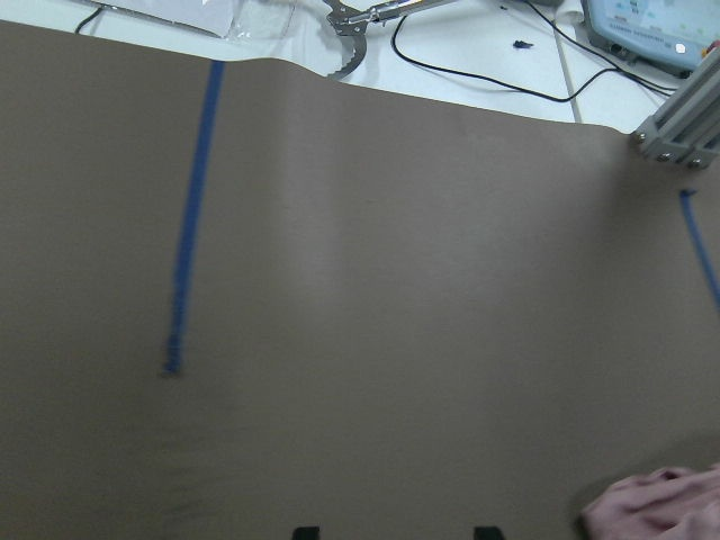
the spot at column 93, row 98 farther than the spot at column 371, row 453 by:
7 cm
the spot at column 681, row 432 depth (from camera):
34 cm
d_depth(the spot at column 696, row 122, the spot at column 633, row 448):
9 cm
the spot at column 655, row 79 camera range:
71 cm
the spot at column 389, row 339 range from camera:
33 cm
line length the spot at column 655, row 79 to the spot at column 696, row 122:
34 cm
